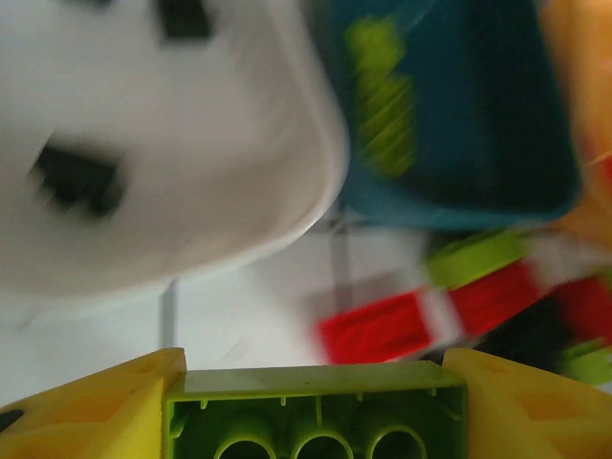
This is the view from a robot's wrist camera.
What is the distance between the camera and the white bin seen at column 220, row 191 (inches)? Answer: 8.6 inches
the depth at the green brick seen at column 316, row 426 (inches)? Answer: 3.0 inches
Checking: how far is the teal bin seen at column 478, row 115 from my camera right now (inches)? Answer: 11.6 inches
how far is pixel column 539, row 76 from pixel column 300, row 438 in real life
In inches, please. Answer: 11.1 inches
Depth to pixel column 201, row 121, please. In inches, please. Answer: 8.9 inches
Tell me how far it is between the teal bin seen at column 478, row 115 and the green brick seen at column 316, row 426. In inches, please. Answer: 11.4 inches
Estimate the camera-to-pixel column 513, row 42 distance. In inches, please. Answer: 10.8 inches
